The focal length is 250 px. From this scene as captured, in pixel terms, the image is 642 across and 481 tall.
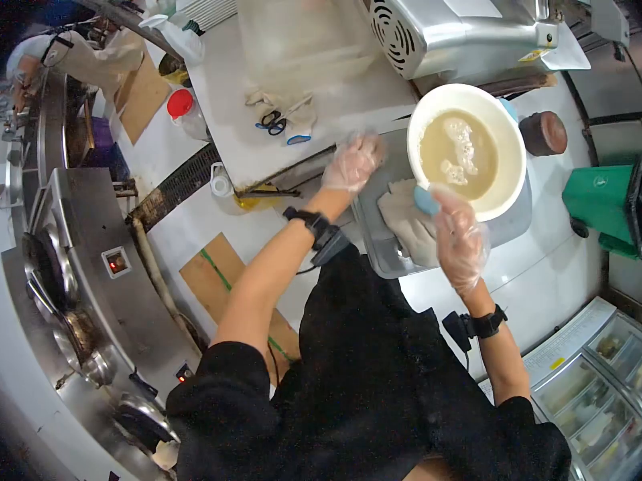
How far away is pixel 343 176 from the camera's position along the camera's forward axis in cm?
39.2

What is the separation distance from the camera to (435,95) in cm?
34.1

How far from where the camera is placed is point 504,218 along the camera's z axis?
44.3cm

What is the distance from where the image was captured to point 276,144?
1.927 ft

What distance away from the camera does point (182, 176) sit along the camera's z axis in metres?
1.321

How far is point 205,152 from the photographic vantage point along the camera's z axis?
129.7 centimetres

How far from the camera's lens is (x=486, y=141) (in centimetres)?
39.0

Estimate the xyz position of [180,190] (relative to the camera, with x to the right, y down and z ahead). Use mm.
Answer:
(-872, -314, 1325)

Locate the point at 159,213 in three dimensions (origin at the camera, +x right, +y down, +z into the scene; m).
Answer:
(-1.043, -0.182, 1.338)

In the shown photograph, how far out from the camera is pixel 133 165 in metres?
1.346

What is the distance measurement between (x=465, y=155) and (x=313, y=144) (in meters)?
0.366

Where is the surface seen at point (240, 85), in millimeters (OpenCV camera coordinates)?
(-218, -414, 538)

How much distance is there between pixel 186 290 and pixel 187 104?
1.132m

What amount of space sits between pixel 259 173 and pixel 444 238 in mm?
488

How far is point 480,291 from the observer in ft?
0.984
